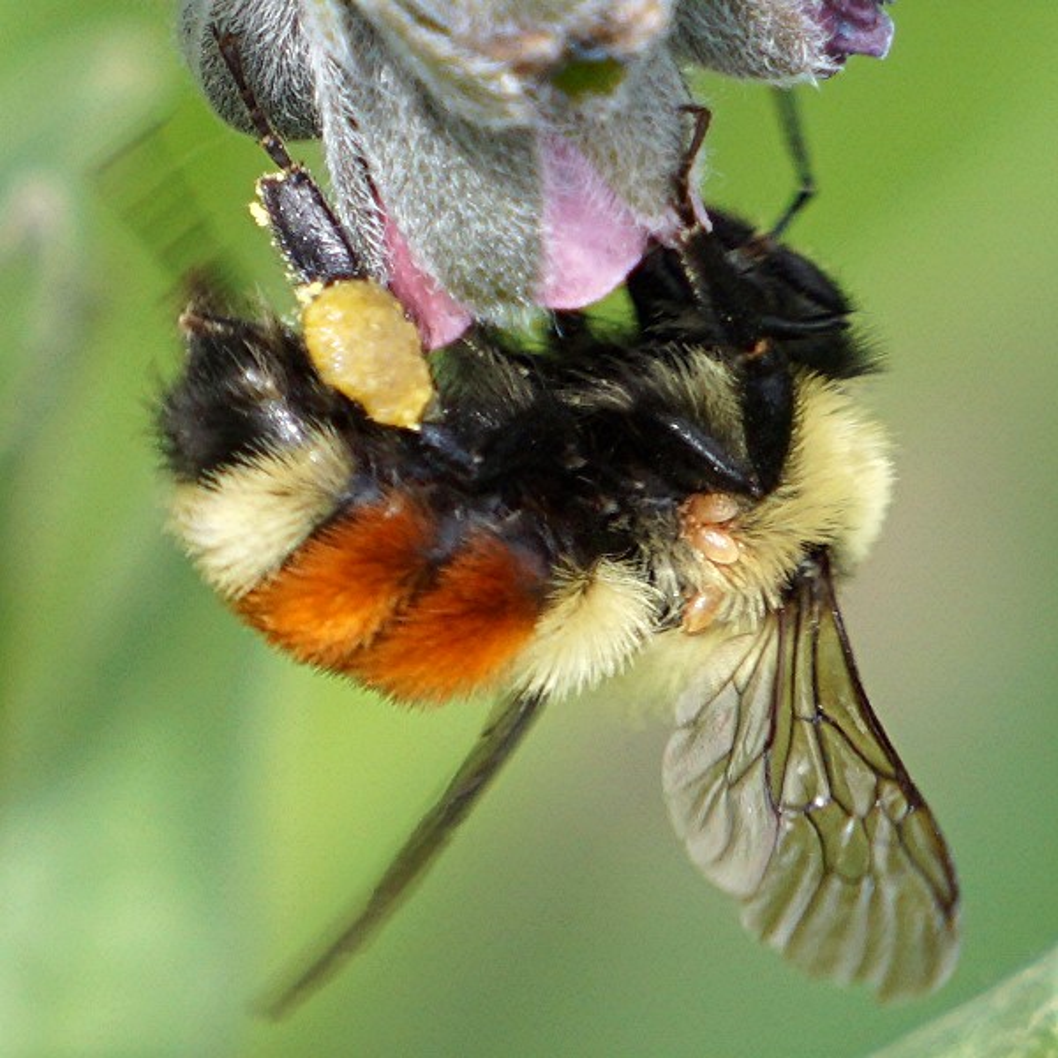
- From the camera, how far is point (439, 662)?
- 5.4 cm
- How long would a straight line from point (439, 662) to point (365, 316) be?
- 0.7 cm
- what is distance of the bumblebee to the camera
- 5.4 cm
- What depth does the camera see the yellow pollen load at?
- 5.0 cm
